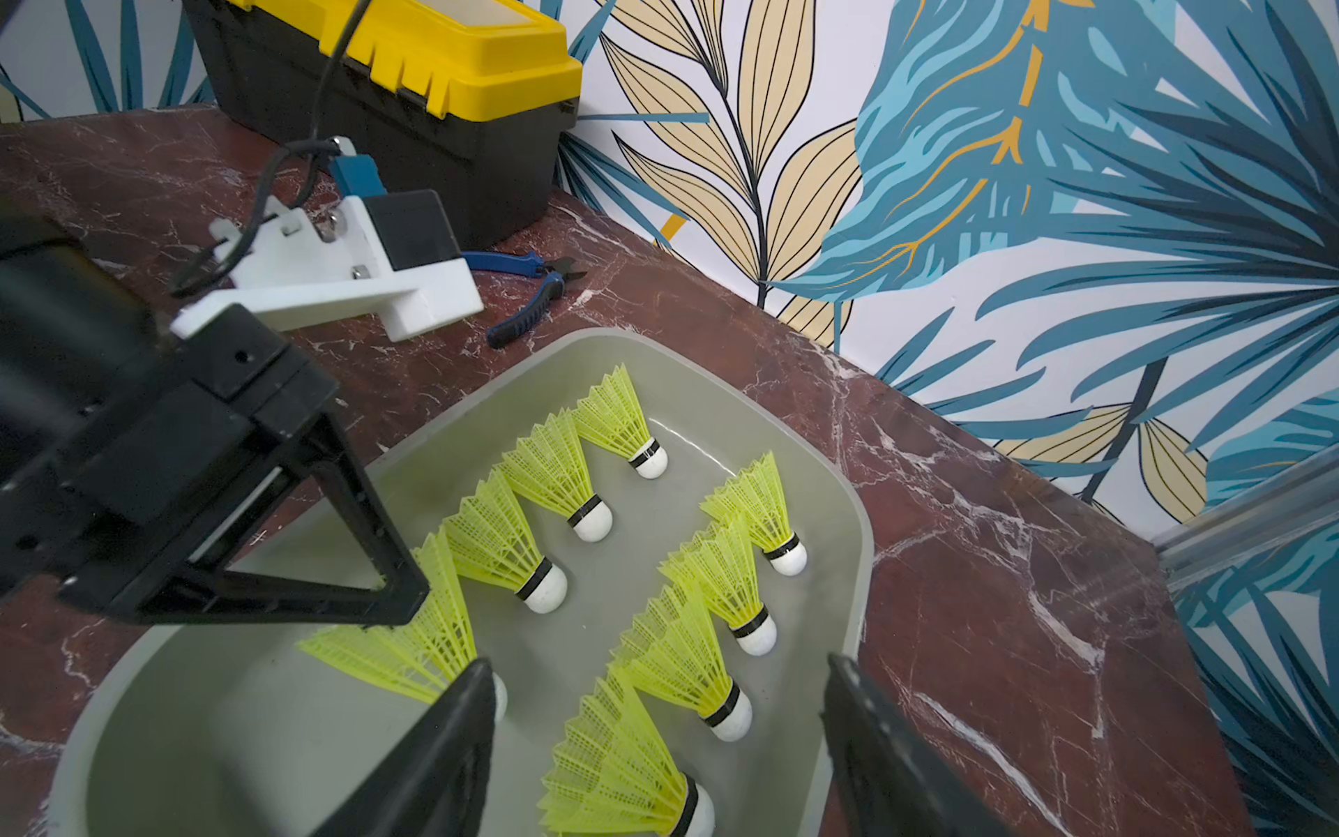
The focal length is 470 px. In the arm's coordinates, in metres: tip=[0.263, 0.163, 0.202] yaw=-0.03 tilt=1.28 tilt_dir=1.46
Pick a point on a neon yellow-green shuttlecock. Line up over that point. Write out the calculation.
Neon yellow-green shuttlecock: at (750, 495)
Going straight down, the gripper lands at: (544, 822)
Error right in the picture ≈ 0.105 m
Error up in the picture ≈ 0.164 m
Picture right, in the arm's axes = (cos(yaw), sin(yaw)) = (cos(-0.03), sin(-0.03)) = (1.000, -0.030)
Picture up, in the arm's axes = (-sin(yaw), cos(yaw)) = (0.030, 1.000)
Move = error right × picture right + error up × picture up = 0.105 × (1.000, -0.030) + 0.164 × (0.030, 1.000) = (0.110, 0.161) m
New position = tip + move = (0.263, 0.163) + (0.110, 0.161) = (0.373, 0.324) m
Distance to move = √(0.110² + 0.161²) = 0.195 m
Already lined up (within 0.02 m)? 0.195 ≥ 0.02, so no
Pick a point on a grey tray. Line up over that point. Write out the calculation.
Grey tray: at (225, 739)
Going straight down, the gripper lands at: (544, 822)
Error right in the picture ≈ -0.141 m
Error up in the picture ≈ 0.020 m
Picture right, in the arm's axes = (cos(yaw), sin(yaw)) = (cos(-0.03), sin(-0.03)) = (1.000, -0.030)
Picture up, in the arm's axes = (-sin(yaw), cos(yaw)) = (0.030, 1.000)
Move = error right × picture right + error up × picture up = -0.141 × (1.000, -0.030) + 0.020 × (0.030, 1.000) = (-0.140, 0.024) m
New position = tip + move = (0.263, 0.163) + (-0.140, 0.024) = (0.123, 0.187) m
Distance to move = √((-0.140)² + 0.024²) = 0.142 m
Already lined up (within 0.02 m)? 0.142 ≥ 0.02, so no
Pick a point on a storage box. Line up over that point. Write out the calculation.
Storage box: at (453, 94)
Going straight down, the gripper lands at: (544, 822)
Error right in the picture ≈ -0.161 m
Error up in the picture ≈ 0.382 m
Picture right, in the arm's axes = (cos(yaw), sin(yaw)) = (cos(-0.03), sin(-0.03)) = (1.000, -0.030)
Picture up, in the arm's axes = (-sin(yaw), cos(yaw)) = (0.030, 1.000)
Move = error right × picture right + error up × picture up = -0.161 × (1.000, -0.030) + 0.382 × (0.030, 1.000) = (-0.150, 0.387) m
New position = tip + move = (0.263, 0.163) + (-0.150, 0.387) = (0.113, 0.550) m
Distance to move = √((-0.150)² + 0.387²) = 0.415 m
Already lined up (within 0.02 m)? 0.415 ≥ 0.02, so no
